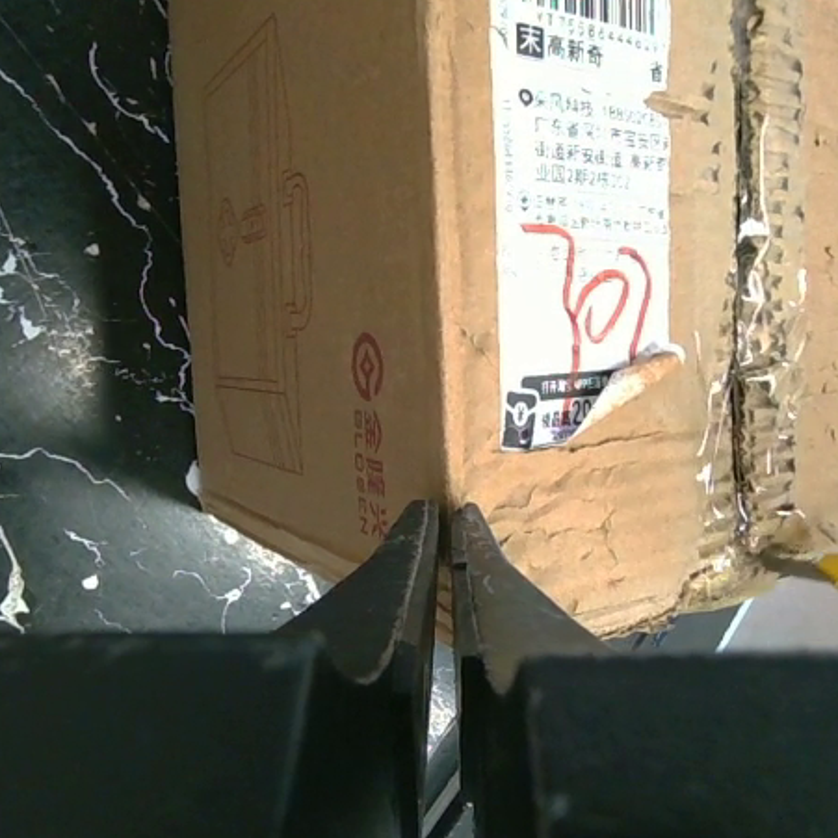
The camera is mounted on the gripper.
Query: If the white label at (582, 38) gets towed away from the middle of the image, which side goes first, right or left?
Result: right
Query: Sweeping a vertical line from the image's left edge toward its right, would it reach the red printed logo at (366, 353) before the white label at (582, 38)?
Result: yes
